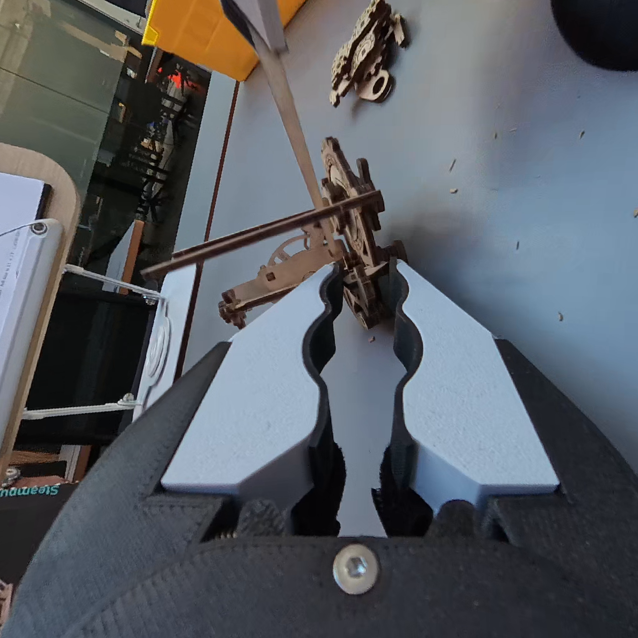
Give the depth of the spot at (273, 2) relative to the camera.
The depth is 0.120 m.
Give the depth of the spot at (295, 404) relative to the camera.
The depth is 0.081 m.
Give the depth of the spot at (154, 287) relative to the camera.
The depth is 1.444 m.
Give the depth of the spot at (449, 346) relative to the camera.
The depth is 0.090 m.
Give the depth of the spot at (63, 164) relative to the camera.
The depth is 4.124 m.
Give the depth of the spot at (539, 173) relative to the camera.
The depth is 0.116 m.
